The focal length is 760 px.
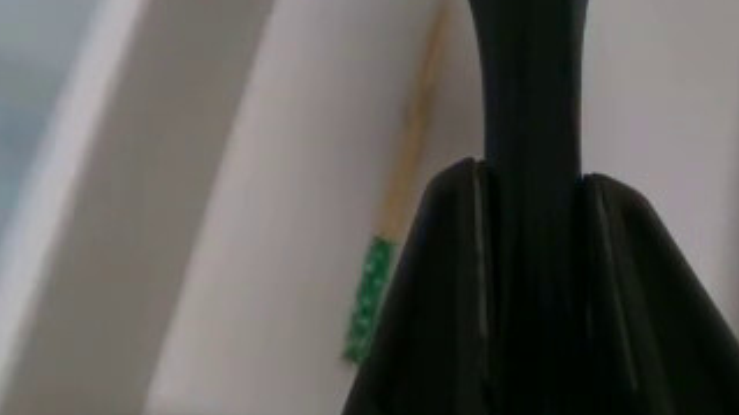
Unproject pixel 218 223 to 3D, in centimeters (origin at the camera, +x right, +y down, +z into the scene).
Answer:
(-8.3, 0.9, 44.3)

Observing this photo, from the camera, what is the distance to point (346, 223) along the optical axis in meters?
0.43

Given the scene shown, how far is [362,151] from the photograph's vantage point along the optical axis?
0.44 meters

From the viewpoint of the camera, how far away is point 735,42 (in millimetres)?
413

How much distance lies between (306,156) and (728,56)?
249mm

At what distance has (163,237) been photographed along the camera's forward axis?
0.40 m

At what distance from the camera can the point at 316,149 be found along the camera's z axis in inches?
17.46

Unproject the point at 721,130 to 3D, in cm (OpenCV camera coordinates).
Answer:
(20.0, -4.4, 40.7)

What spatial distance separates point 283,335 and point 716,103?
275 millimetres

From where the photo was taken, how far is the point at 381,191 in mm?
430

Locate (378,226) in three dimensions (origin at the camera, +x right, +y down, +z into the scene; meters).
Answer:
(0.006, 0.010, 0.426)

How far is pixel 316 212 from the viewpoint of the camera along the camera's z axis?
0.43 metres

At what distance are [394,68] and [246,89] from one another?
3.43 inches

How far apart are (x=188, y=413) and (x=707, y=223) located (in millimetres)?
303

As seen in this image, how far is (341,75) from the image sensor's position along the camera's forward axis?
0.45m

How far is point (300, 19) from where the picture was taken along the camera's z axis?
463 millimetres

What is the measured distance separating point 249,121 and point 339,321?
128 mm
